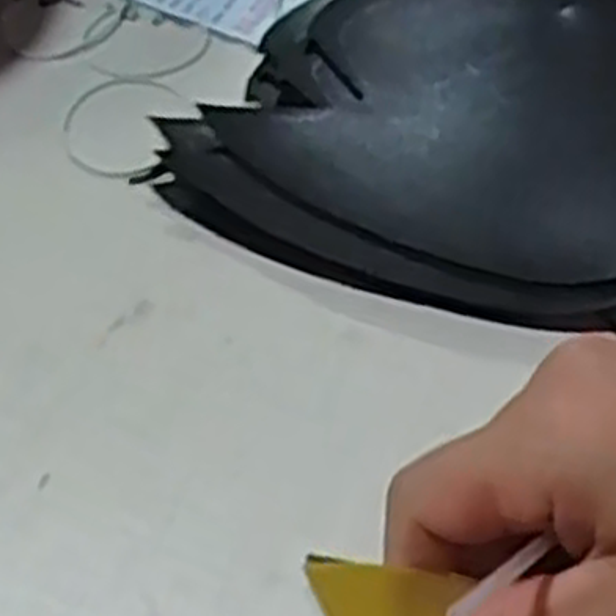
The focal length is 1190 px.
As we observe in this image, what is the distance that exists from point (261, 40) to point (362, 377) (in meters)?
0.169

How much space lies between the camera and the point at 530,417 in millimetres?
278

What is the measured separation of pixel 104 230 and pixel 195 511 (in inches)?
4.64

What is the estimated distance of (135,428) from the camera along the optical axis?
368mm

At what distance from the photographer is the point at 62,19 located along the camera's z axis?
1.627 ft

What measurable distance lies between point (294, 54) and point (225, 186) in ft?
0.243

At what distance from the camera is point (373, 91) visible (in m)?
0.442

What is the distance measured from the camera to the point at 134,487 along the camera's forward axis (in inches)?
14.01

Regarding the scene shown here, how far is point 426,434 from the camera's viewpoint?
1.196ft

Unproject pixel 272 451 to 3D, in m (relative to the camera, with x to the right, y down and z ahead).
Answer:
(-0.011, 0.043, 0.363)

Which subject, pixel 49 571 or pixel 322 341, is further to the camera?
pixel 322 341

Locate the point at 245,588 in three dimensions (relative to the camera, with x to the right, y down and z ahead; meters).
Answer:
(-0.017, 0.078, 0.335)

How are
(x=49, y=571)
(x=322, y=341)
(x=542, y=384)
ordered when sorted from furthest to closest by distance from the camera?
1. (x=322, y=341)
2. (x=49, y=571)
3. (x=542, y=384)

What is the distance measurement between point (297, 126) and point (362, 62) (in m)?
0.043

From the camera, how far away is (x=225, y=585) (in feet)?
1.101

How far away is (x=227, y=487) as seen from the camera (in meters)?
0.355

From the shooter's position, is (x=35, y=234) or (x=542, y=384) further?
(x=35, y=234)

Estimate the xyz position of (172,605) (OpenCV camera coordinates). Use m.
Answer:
(-0.037, 0.082, 0.331)

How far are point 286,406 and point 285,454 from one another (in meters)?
0.017

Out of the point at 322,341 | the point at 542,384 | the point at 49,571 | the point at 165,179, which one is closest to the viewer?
the point at 542,384

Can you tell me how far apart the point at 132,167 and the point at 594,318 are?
0.174m

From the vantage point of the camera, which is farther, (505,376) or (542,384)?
(505,376)

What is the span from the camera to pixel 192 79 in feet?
1.515
